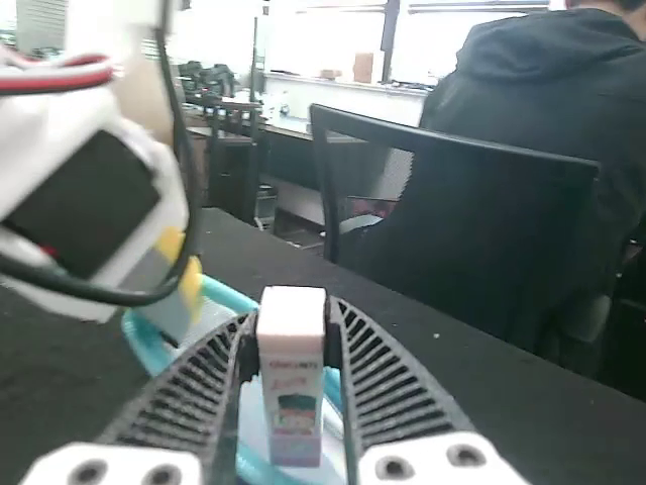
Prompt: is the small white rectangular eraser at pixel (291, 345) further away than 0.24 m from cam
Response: No

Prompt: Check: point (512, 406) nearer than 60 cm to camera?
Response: Yes

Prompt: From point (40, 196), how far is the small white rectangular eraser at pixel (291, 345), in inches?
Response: 2.7 in

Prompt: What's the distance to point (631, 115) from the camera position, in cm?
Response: 62.0 cm

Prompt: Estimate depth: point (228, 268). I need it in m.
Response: 0.512 m

